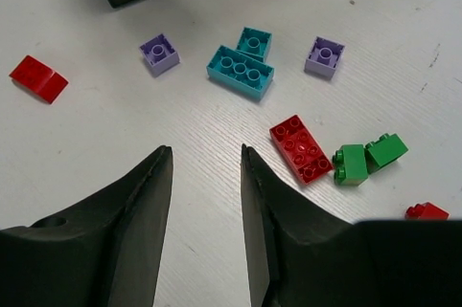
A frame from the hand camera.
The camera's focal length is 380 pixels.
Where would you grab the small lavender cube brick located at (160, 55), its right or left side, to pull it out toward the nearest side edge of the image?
left
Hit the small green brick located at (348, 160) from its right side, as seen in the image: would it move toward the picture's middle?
yes
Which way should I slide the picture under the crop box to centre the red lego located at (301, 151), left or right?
left
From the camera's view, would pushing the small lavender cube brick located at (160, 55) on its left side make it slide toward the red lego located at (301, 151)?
yes
